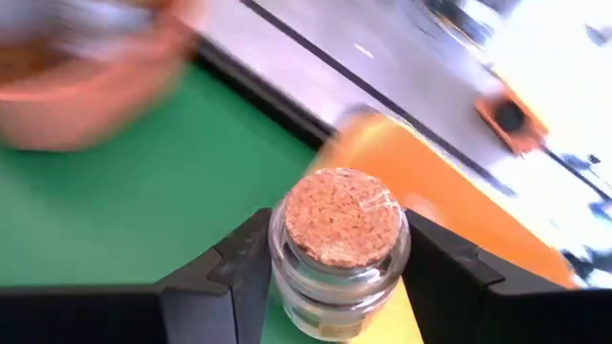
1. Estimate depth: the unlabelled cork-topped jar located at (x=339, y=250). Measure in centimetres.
7.7 centimetres
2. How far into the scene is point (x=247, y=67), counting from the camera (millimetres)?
277 millimetres
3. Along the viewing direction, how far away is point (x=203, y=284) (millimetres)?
58 millimetres
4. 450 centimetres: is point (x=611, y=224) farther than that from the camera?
no
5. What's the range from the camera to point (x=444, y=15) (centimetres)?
236.5 centimetres
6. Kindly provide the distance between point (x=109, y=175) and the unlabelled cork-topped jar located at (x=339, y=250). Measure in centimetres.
19.7 centimetres
